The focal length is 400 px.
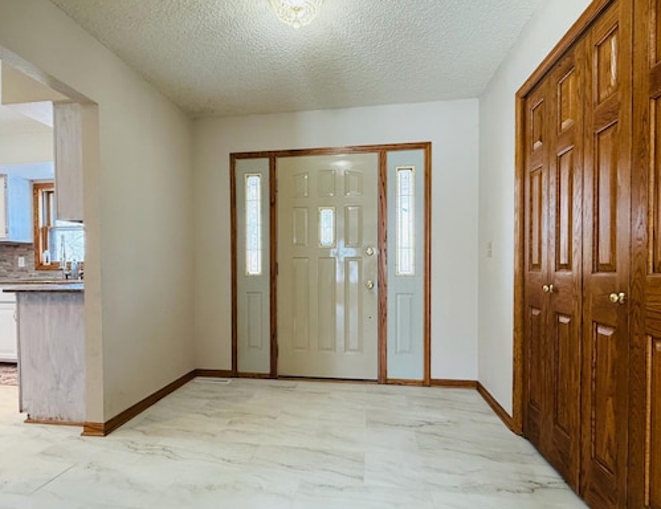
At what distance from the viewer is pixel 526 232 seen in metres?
2.46

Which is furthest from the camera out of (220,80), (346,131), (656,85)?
(346,131)

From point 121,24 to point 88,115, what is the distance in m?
0.56

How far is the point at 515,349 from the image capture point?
2496 millimetres

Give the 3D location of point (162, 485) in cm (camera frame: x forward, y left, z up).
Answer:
(175, 79, -109)

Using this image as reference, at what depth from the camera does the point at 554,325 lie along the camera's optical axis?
6.83 feet

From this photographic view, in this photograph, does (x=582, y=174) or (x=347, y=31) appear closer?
(x=582, y=174)

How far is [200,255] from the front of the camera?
12.2 feet

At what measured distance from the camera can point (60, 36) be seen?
2.10 m

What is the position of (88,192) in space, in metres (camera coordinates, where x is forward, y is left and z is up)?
(2.37, 1.50, 0.38)

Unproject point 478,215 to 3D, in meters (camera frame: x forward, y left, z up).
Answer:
(3.44, -1.21, 0.31)

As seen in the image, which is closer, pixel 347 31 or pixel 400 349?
pixel 347 31

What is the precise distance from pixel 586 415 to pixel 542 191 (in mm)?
1146

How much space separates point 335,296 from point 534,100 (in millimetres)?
2043

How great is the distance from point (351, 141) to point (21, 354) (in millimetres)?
3020

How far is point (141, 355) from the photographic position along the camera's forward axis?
9.04 ft

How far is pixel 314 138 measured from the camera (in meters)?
3.66

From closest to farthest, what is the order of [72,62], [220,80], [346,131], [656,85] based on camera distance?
1. [656,85]
2. [72,62]
3. [220,80]
4. [346,131]

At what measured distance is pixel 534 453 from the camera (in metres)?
2.20

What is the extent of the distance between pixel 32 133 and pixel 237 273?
9.06 ft

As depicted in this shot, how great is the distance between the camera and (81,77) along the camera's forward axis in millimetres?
2253

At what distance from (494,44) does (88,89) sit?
2494 millimetres

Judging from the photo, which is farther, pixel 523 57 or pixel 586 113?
pixel 523 57
